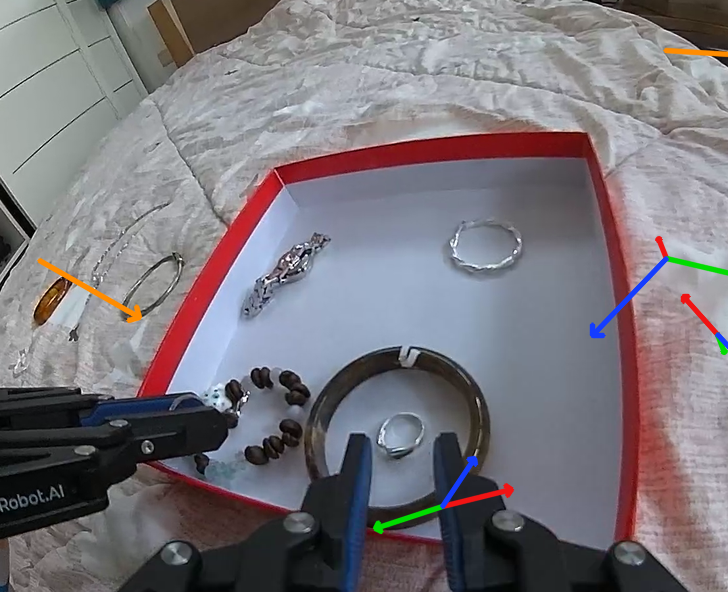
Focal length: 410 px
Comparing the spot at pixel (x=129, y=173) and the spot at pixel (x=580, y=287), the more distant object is the spot at pixel (x=129, y=173).
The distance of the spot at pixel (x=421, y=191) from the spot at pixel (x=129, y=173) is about 60 centimeters.
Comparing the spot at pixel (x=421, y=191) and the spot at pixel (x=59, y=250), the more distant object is the spot at pixel (x=59, y=250).
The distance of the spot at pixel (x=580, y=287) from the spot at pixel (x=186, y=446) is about 18 centimeters.
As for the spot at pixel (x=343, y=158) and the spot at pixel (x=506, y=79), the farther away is the spot at pixel (x=506, y=79).
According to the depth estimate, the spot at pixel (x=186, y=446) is 14 centimeters from the camera.
